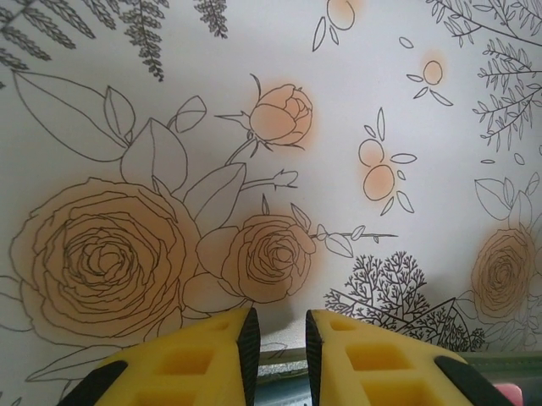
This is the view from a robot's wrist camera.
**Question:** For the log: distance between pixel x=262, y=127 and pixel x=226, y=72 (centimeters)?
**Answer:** Approx. 1.7 cm.

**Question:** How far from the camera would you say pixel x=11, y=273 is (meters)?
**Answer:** Approx. 0.071 m.

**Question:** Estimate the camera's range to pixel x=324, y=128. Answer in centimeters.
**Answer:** Approx. 9.7 cm.

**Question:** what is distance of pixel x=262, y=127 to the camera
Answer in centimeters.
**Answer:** Approx. 8.9 cm.

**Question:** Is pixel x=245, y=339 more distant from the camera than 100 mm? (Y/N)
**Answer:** N.

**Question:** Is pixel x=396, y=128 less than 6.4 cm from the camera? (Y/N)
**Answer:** N.

